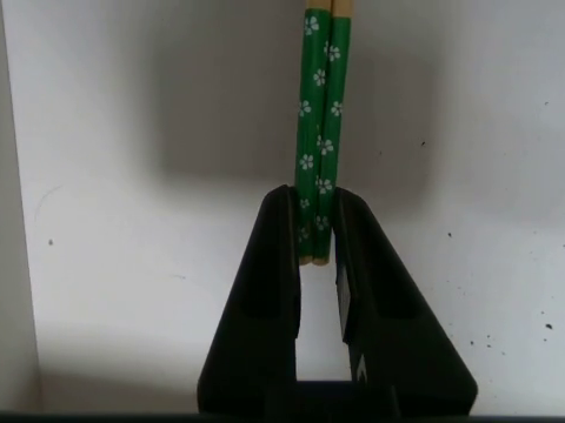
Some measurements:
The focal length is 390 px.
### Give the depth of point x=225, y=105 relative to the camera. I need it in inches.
About 5.5 in.

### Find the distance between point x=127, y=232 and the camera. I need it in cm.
About 16.0 cm.

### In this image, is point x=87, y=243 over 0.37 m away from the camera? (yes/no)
No.

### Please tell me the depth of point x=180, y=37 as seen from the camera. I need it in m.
About 0.134 m.

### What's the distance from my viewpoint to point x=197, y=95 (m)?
About 0.140 m.

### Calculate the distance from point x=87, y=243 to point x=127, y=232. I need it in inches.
About 0.7 in.

